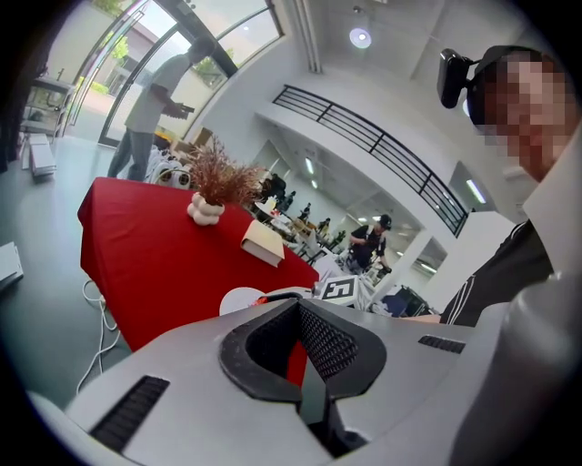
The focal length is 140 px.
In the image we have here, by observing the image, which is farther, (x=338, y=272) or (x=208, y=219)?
(x=338, y=272)

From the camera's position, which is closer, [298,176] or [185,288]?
[185,288]

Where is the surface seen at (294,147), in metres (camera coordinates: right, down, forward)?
(-0.014, -3.076, 4.595)

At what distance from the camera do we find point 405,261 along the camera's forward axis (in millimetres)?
2611

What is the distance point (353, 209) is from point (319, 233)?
5.510ft

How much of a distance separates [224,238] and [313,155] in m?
4.433

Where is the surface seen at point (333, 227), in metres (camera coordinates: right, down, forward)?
(1.550, -0.154, 5.404)

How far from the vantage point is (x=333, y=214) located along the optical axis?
17.675ft

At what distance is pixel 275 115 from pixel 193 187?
2.750m

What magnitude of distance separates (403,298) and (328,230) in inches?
143.26

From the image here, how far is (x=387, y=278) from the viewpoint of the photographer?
272.7cm

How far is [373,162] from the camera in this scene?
8.525 feet

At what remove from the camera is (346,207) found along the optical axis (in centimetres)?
526.3

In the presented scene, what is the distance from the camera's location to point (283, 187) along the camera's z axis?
8.569 ft

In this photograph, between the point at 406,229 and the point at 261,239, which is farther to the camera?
the point at 406,229

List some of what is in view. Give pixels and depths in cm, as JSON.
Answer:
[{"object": "plate", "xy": [238, 299], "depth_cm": 26.3}]

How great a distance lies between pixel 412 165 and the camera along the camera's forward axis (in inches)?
98.98

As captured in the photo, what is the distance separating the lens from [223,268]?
1.058 feet
